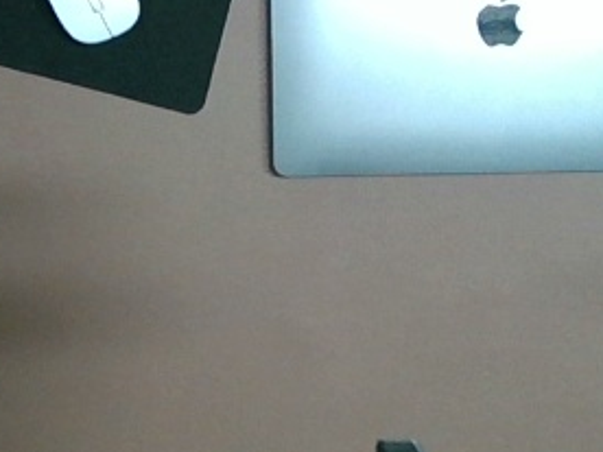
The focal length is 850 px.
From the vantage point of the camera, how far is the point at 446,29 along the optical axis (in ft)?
1.900

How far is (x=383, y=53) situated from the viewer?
22.80 inches

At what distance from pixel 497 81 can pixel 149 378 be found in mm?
324

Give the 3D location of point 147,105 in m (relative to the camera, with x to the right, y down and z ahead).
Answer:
(-0.108, -0.084, 0.581)

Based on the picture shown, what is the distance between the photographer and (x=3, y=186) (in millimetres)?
585

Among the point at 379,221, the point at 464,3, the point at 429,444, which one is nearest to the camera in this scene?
the point at 464,3

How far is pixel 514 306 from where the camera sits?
2.092 feet

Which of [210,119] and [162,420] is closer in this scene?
[210,119]

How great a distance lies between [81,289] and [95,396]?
8.3 centimetres

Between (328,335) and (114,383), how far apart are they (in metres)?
0.161

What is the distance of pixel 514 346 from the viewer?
64.4 centimetres

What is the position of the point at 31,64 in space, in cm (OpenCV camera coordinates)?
(-18.8, -11.2, 56.6)

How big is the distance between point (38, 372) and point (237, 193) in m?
0.200

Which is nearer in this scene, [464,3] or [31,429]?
[464,3]

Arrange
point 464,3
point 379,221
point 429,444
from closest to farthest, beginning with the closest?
point 464,3 < point 379,221 < point 429,444

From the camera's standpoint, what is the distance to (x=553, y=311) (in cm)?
64.1

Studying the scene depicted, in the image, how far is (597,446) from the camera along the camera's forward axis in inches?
26.26

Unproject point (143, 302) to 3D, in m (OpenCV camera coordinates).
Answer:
(-0.116, 0.055, 0.614)

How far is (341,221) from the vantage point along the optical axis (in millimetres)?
612

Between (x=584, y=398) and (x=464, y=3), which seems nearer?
(x=464, y=3)

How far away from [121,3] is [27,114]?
0.105m

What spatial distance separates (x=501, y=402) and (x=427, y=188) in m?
0.169

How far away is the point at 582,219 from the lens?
2.057 feet
